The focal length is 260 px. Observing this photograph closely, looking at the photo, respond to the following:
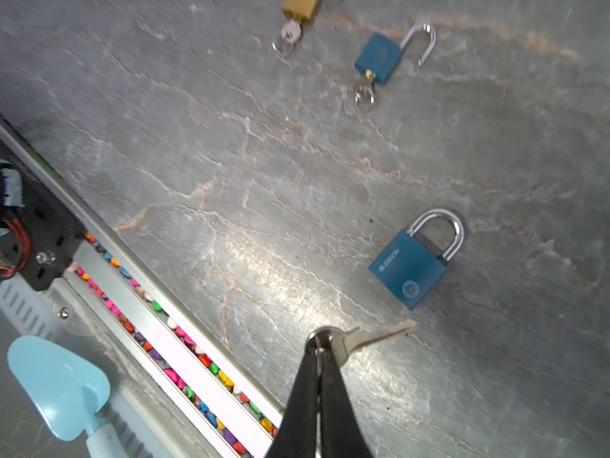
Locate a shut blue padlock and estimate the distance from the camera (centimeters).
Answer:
(408, 269), 16.2 centimeters

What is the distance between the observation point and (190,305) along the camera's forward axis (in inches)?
8.62

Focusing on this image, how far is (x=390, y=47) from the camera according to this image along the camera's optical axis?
0.566 ft

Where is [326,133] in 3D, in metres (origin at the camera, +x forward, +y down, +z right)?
(0.192, -0.068, 0.017)

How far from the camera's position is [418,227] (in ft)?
0.546

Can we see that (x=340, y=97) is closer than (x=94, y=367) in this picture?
Yes

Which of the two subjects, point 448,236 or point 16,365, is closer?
point 448,236

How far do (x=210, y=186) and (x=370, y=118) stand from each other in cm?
13.8

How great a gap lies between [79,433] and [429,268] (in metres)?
0.310

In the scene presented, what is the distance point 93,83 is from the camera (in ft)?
0.826

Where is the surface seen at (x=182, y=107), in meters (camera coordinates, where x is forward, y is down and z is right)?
(0.226, -0.099, -0.106)

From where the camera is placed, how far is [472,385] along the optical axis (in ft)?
0.540

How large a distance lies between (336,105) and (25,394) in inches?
13.50

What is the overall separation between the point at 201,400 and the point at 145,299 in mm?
96

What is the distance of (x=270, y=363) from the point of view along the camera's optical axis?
0.200m

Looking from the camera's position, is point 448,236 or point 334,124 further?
point 334,124

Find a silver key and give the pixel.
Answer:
(379, 335)

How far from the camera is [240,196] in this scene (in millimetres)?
209

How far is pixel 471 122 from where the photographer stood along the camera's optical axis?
0.548 ft
